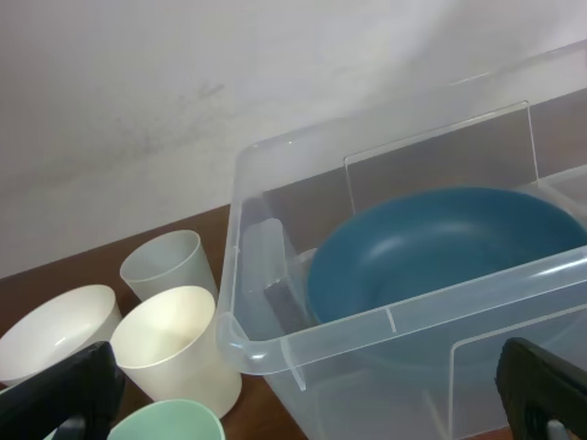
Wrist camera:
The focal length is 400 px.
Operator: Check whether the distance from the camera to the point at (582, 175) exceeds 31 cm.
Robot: Yes
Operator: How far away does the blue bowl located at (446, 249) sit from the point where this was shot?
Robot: 34.8 cm
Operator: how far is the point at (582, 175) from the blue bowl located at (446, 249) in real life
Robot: 19.6 cm
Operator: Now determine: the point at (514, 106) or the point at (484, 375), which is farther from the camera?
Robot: The point at (514, 106)
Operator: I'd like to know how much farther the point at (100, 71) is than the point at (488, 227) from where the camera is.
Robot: 20.4 cm
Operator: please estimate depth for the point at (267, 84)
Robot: 56.6 cm
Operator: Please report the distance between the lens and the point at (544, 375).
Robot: 7.5 cm
